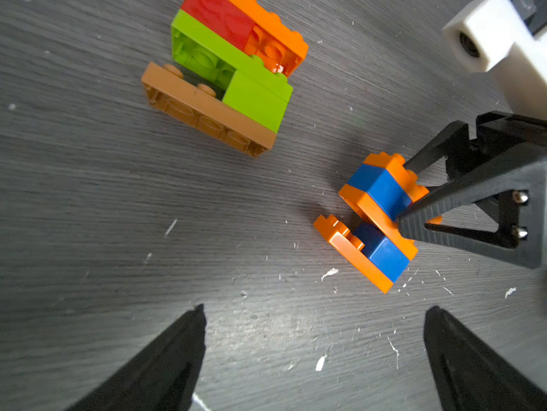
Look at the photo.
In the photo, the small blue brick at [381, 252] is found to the right of the gripper.
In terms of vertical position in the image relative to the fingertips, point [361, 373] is further down.
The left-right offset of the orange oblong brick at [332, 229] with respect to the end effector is 1.5 cm to the right.
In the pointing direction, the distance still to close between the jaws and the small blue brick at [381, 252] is 6.3 cm.
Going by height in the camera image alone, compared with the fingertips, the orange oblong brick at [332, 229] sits higher.
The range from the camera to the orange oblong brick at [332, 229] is 15.3 cm.
